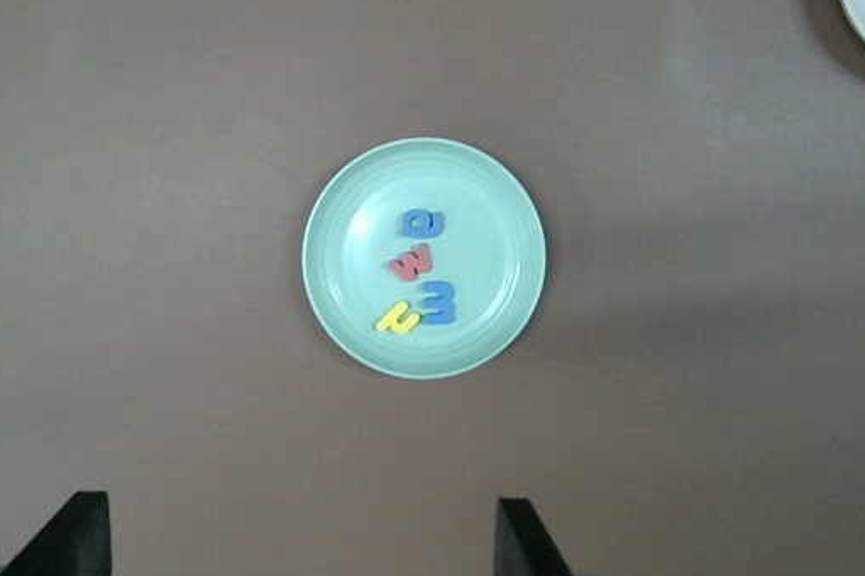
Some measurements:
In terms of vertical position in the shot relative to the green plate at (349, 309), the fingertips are further down.
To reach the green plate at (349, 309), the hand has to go right.
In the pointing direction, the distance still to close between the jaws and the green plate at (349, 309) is 16.0 in.
